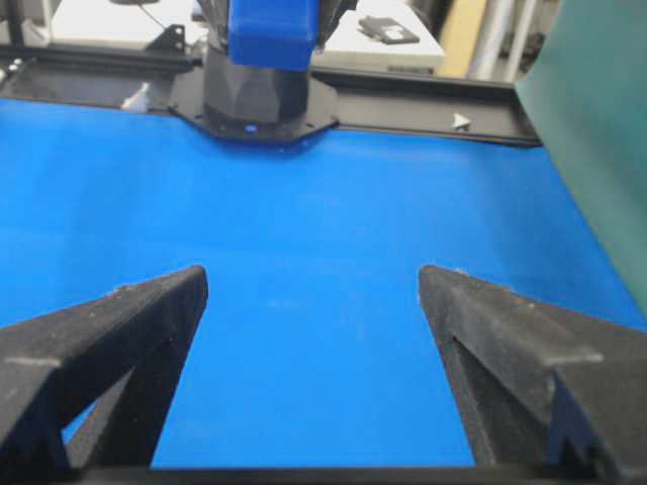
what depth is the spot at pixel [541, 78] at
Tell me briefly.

I'd say 887 mm.

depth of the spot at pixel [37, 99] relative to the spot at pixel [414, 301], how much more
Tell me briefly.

Something like 183 mm.

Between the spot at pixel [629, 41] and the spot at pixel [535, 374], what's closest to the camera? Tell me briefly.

Should be the spot at pixel [535, 374].

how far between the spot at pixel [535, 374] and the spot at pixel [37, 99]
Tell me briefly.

About 779 mm apart.

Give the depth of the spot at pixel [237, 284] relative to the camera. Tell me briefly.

Roughly 560 mm from the viewpoint.

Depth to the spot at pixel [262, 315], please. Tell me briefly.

The depth is 535 mm.

